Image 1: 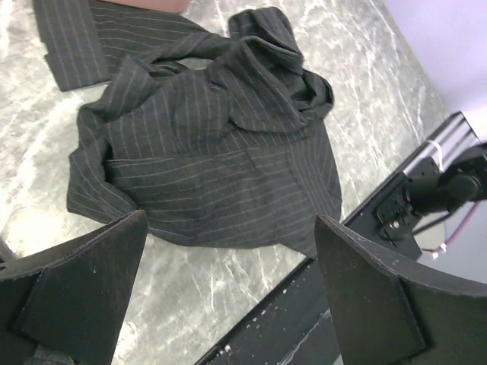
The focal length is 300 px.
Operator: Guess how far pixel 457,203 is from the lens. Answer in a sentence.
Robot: The depth of pixel 457,203 is 42 centimeters.
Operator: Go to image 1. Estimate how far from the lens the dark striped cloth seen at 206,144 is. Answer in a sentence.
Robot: Relative to the camera, the dark striped cloth seen at 206,144 sits at a depth of 34 centimeters.
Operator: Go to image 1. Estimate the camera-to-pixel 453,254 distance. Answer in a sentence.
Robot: The distance between the lens and pixel 453,254 is 54 centimeters.
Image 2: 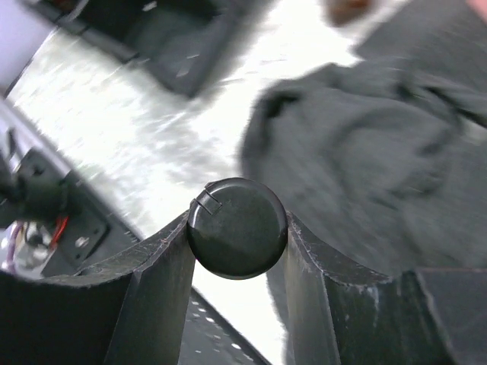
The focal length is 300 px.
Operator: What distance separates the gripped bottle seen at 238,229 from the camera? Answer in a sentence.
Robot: The distance between the lens and the gripped bottle seen at 238,229 is 12 centimeters.
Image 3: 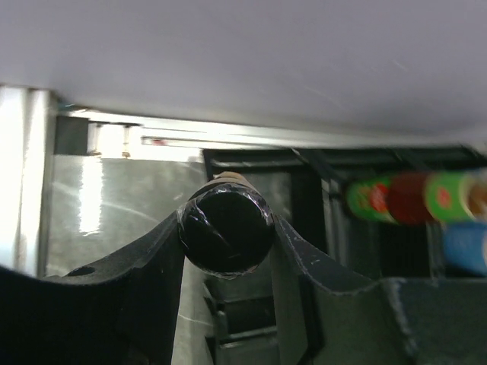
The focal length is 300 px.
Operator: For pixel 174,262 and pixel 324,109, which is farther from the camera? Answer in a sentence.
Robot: Out of pixel 174,262 and pixel 324,109, the one further from the camera is pixel 324,109.
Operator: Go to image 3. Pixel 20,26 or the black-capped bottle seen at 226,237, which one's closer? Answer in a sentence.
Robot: The black-capped bottle seen at 226,237 and pixel 20,26 differ in depth, and the closer of them is the black-capped bottle seen at 226,237.
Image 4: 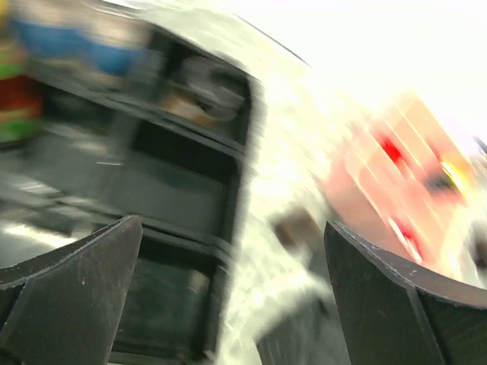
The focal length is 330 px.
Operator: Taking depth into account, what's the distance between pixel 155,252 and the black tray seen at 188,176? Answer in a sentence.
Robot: The 3D distance between pixel 155,252 and the black tray seen at 188,176 comes to 11 centimeters.
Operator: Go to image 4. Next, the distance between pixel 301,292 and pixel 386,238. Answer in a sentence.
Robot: The segment joining pixel 301,292 and pixel 386,238 has a length of 16 centimeters.
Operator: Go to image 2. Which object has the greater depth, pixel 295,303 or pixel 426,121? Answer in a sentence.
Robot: Depth comparison of pixel 295,303 and pixel 426,121: the farther is pixel 426,121.
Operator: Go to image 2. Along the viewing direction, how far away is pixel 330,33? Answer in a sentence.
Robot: The range from the camera to pixel 330,33 is 35 centimeters.
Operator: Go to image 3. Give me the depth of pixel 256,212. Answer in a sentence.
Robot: Seen from the camera, pixel 256,212 lies at a depth of 13 centimeters.
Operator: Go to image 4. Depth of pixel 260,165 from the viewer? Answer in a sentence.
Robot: The camera sees pixel 260,165 at a depth of 51 centimeters.
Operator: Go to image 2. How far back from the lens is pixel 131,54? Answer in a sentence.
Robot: The distance from the camera to pixel 131,54 is 33 centimeters.
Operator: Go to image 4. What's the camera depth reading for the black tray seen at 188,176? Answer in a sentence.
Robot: Relative to the camera, the black tray seen at 188,176 sits at a depth of 44 centimeters.
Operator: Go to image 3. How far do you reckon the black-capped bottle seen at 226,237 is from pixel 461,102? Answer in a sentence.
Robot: The estimated distance from pixel 461,102 to the black-capped bottle seen at 226,237 is 28 centimeters.
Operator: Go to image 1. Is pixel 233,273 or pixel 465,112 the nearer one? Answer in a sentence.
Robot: Measured from the camera, the closer of pixel 233,273 and pixel 465,112 is pixel 233,273.
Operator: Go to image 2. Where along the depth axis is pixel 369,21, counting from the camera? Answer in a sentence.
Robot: The camera sees pixel 369,21 at a depth of 34 centimeters.
